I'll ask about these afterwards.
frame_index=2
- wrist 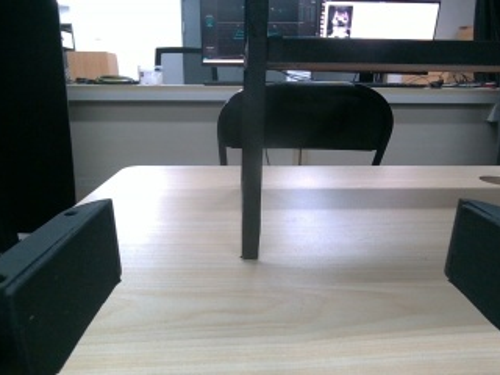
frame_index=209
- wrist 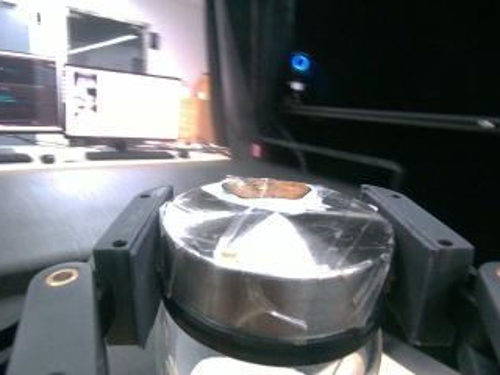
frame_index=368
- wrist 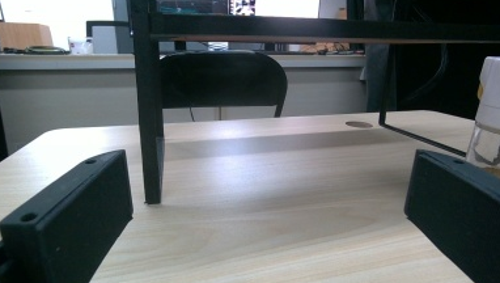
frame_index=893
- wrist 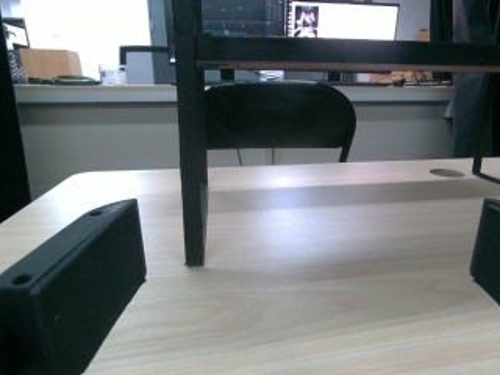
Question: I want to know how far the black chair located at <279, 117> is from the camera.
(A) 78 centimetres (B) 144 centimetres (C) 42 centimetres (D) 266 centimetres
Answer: A

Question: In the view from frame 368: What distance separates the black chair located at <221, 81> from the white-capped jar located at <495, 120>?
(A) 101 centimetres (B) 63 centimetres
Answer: B

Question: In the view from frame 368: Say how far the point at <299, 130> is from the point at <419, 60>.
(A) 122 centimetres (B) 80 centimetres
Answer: A

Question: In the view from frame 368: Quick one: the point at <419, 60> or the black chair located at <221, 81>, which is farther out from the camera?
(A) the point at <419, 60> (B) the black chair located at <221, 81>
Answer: A

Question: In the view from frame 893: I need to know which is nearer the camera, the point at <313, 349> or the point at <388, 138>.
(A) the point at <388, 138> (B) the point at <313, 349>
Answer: B

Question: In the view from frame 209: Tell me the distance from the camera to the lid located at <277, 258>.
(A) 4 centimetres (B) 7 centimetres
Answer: B

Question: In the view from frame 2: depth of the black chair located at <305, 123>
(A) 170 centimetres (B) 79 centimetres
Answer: B

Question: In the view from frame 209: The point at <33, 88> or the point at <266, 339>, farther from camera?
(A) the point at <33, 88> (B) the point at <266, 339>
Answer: A

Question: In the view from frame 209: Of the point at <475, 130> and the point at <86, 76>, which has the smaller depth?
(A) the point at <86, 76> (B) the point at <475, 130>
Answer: B

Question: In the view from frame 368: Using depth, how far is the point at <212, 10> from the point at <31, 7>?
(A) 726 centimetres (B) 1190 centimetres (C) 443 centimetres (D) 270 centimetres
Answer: D

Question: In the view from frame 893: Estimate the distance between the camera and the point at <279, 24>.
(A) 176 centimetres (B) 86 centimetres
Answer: A

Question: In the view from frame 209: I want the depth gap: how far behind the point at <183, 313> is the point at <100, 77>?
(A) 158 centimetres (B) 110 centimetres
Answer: A

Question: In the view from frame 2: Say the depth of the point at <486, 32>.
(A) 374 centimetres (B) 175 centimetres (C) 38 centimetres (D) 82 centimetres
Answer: B

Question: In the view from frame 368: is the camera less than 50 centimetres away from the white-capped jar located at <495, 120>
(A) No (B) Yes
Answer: B

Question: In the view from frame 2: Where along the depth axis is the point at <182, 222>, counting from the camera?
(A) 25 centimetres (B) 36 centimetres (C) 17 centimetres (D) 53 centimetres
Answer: B

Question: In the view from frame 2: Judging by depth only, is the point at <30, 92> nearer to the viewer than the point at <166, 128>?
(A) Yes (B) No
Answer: A

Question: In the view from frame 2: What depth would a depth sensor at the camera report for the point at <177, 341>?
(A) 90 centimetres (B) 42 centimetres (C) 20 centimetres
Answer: C

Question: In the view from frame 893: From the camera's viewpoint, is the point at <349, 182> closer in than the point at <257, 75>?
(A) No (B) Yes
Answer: B

